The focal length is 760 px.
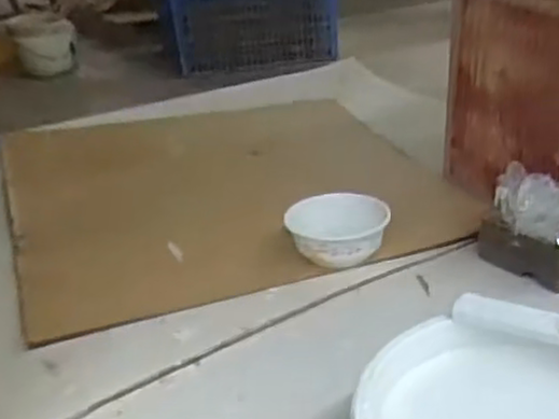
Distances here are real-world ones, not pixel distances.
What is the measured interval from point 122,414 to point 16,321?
0.193m

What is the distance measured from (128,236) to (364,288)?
0.304 metres

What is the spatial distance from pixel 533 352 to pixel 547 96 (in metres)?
0.378

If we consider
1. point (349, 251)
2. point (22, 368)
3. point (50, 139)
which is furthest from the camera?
point (50, 139)

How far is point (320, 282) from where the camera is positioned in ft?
2.715

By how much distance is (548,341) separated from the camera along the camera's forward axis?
0.563 metres

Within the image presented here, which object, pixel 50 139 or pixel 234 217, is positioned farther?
pixel 50 139

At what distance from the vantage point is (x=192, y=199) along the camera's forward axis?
1038 mm

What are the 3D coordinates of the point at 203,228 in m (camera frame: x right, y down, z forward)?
(-0.085, 0.024, 0.959)

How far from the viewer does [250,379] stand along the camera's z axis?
2.349ft

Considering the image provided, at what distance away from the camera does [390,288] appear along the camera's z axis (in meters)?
0.811

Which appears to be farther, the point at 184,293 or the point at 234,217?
the point at 234,217

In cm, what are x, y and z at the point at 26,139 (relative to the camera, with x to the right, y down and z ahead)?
(-37.1, -10.5, 129.2)

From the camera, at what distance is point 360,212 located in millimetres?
852

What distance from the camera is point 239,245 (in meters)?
0.916

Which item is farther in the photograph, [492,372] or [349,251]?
[349,251]

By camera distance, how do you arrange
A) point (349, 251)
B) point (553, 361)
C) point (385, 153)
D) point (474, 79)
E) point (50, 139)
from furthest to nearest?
point (50, 139), point (385, 153), point (474, 79), point (349, 251), point (553, 361)

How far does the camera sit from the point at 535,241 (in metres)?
0.792

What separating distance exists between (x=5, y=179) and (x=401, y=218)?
547 millimetres

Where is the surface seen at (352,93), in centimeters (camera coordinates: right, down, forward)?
(14.2, -22.2, 146.0)

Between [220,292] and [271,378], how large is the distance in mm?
156

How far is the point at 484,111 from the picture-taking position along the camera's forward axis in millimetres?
945

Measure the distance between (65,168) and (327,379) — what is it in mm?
612
